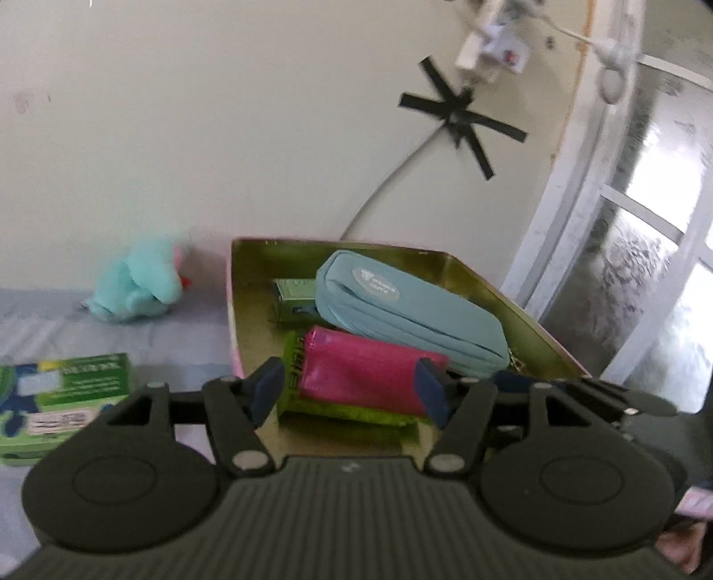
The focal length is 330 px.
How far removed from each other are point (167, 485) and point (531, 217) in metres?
0.64

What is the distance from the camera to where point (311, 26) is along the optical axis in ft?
0.89

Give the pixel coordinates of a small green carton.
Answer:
[294,299]

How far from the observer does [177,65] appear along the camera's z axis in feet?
0.81

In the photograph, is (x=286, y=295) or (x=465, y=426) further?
(x=286, y=295)

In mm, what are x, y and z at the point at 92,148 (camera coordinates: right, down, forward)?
(-269, -149, 252)

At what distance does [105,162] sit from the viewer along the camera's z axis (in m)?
0.27

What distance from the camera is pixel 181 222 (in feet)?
1.11

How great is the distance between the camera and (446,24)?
0.31m

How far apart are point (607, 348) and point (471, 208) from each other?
1.144 ft

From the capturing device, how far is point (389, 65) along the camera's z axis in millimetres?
322

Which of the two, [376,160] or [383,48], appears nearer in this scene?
[383,48]

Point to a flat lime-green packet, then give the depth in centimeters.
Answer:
(339,411), 22.1 centimeters

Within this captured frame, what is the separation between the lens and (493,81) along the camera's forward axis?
13.38 inches

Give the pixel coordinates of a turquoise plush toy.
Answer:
(138, 286)

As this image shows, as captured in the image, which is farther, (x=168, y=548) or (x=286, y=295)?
(x=286, y=295)

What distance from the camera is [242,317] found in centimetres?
32.2

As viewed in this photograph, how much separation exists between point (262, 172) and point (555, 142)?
0.49 meters

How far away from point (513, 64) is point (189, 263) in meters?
0.45

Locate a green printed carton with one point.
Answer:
[58, 397]

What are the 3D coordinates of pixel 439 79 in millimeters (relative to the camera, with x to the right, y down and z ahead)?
(107, -259, 346)

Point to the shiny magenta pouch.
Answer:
[366,370]
